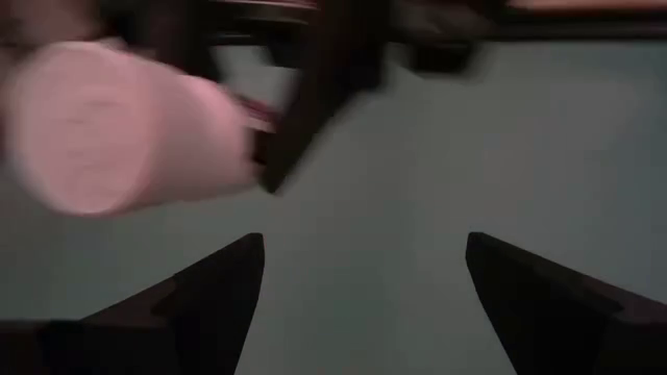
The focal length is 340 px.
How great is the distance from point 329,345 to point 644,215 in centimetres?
19.9

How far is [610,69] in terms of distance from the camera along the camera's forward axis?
295mm

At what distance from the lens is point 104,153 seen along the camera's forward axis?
0.070 metres

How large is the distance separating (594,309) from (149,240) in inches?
10.51

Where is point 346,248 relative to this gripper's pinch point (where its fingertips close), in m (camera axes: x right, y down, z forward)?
(-0.004, 0.018, 0.108)

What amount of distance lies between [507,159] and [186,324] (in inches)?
9.55

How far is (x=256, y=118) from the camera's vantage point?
4.11 inches

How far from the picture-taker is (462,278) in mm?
191

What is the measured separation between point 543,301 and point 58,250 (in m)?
0.321

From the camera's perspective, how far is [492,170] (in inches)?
9.47

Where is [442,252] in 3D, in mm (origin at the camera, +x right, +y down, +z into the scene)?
(64, 38, 204)

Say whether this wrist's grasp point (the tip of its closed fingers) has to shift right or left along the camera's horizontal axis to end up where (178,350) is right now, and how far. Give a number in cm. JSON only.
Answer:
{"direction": "left", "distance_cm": 3.9}

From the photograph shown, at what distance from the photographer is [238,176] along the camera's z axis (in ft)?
0.320

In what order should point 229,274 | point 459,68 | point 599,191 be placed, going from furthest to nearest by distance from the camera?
point 599,191
point 459,68
point 229,274

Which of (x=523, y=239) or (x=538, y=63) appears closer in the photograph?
(x=523, y=239)

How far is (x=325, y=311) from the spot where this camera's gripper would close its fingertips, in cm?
9.7

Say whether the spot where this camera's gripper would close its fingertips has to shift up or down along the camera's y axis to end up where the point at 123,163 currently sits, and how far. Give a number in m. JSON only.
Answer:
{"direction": "up", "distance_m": 0.025}

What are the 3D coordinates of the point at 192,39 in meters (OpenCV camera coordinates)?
(-0.058, -0.061, 0.135)

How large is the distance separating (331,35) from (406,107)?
20.4cm

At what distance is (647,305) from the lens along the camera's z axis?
2.38 inches

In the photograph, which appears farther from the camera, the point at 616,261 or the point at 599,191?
the point at 599,191

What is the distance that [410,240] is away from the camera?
0.214 metres

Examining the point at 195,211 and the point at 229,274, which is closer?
the point at 229,274

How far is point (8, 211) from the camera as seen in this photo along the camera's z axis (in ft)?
0.991

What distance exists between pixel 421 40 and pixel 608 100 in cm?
21.7

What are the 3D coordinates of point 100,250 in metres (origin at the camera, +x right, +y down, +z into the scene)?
(-0.178, 0.045, 0.252)

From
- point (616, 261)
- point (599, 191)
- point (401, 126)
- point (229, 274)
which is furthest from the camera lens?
point (401, 126)
